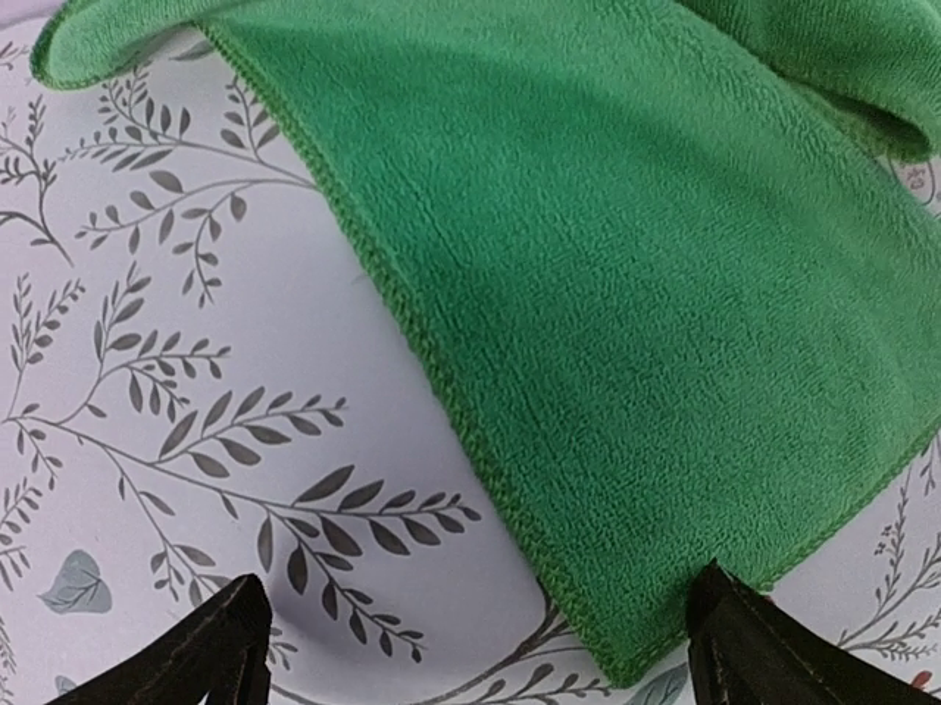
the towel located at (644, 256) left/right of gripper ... Right
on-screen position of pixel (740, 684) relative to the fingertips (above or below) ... Below
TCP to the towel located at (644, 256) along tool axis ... 0.04 m
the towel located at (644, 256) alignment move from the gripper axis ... 0.04 m right; 0.06 m up
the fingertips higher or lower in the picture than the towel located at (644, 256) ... Lower
